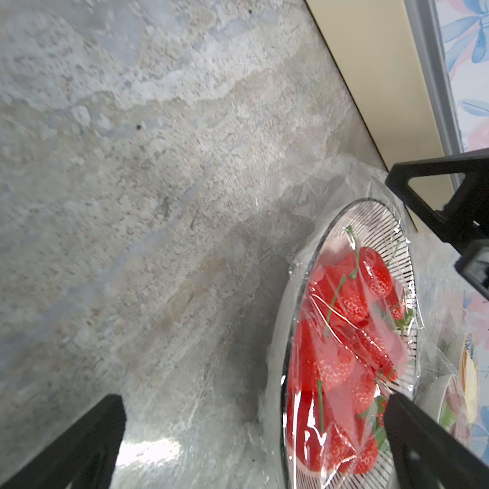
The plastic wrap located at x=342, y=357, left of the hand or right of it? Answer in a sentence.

Relative to the end effector, the plastic wrap located at x=342, y=357 falls on the right.

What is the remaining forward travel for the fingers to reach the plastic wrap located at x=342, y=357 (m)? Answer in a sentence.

The approach-axis offset between the TCP and the plastic wrap located at x=342, y=357 is 0.055 meters.

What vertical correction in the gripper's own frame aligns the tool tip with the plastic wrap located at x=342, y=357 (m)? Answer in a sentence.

For the arm to point straight at the plastic wrap located at x=342, y=357, its up/down shift in the tool frame is 0.039 meters down.

